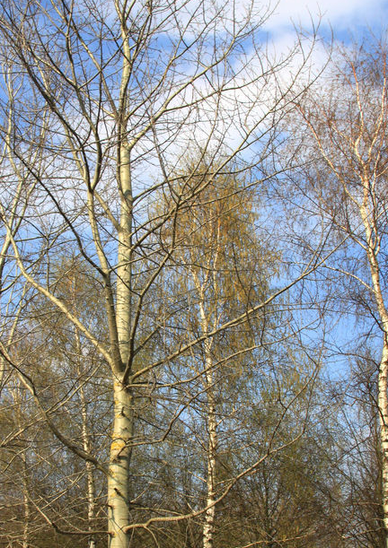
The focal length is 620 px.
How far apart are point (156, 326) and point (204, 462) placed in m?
7.92

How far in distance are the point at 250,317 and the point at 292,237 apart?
543 centimetres

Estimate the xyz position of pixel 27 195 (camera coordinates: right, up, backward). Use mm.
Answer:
(-2156, 1021, -7920)

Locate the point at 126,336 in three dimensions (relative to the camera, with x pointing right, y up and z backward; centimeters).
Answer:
(-80, -74, -727)

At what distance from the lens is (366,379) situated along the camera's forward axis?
1204 cm

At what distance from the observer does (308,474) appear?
16.1m

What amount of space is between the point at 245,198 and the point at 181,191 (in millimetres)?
3253

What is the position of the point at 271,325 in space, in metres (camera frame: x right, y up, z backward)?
(1.10, -0.73, -8.92)

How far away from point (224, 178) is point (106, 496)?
16.8ft

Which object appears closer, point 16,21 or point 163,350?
point 16,21

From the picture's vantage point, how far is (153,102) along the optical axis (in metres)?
7.00

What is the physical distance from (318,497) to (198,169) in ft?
41.0

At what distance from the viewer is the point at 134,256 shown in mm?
7447

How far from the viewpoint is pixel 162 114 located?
269 inches

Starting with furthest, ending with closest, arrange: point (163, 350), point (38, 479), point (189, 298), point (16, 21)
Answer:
point (38, 479), point (163, 350), point (189, 298), point (16, 21)

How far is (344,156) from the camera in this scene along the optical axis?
40.3 feet

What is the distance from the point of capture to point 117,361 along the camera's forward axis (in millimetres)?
6679

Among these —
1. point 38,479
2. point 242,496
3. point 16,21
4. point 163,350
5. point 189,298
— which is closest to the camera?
point 16,21

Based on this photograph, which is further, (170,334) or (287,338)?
(170,334)

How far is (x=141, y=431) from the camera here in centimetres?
1070

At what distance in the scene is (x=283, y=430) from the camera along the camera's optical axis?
11118 millimetres

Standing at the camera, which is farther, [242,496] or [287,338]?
[242,496]

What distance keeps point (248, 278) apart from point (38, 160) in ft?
11.8
